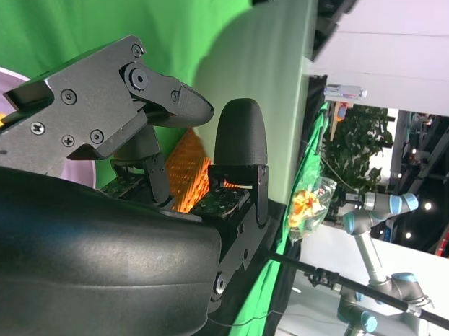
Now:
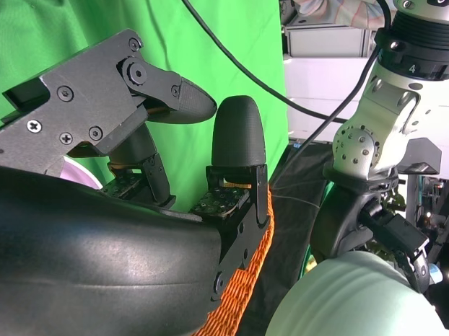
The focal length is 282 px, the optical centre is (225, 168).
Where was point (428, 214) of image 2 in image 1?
[413, 151]
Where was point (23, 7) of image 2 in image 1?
out of view
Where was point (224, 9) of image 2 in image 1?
out of view
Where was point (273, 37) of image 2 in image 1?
out of view
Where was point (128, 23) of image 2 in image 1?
out of view
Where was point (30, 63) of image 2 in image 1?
out of view
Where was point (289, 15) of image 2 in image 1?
out of view
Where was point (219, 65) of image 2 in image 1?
out of view
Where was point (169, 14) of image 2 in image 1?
out of view
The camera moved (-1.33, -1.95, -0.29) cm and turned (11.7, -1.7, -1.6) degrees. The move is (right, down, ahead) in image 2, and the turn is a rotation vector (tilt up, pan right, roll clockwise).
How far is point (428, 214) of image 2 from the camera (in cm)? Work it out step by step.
Match in image 1: (413, 151)
Lens distortion: small
Without the rotation = (413, 151) rotated by (-11.7, 1.7, 1.6) degrees = (427, 215)
Disparity in x = 427 - 428 = -1 px, too small to triangulate
Estimated depth ~ 462.6 cm
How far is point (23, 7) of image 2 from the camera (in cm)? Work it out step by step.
Match in image 1: out of view, so can't triangulate
Estimated depth ~ 20.1 cm
